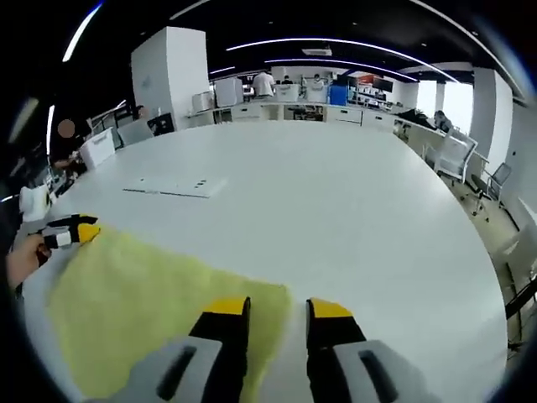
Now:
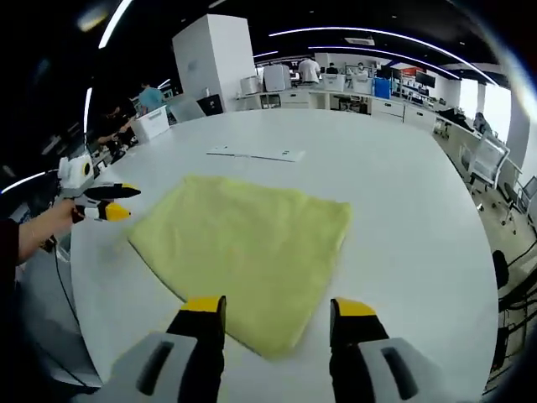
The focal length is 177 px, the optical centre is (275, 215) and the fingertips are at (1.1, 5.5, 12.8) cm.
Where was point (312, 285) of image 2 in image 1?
out of view
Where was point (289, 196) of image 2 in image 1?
[184, 268]
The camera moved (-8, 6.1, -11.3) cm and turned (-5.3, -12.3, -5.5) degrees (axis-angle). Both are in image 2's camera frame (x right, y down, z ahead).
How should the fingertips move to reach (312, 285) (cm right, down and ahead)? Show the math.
Same point in image 1: out of view, so can't triangulate
Estimated depth ≈ 17.0 cm
Right of the camera ≈ 3.8 cm
Down from the camera ≈ 7.3 cm
From the fingertips = (right, down, depth) - fingertips = (3.8, 7.3, 17.0) - (1.1, 5.5, 12.8) = (2.7, 1.8, 4.2) cm
Would closing now pinch that exact spot? no
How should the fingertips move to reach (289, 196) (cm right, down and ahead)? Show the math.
Same point in image 1: (184, 268)
Lens distortion: too large to triangulate
Estimated depth ≈ 28.3 cm
Right of the camera ≈ 2.3 cm
Down from the camera ≈ -3.2 cm
From the fingertips = (right, down, depth) - fingertips = (2.3, -3.2, 28.3) - (1.1, 5.5, 12.8) = (1.2, -8.7, 15.5) cm
Would closing now pinch that exact spot? no
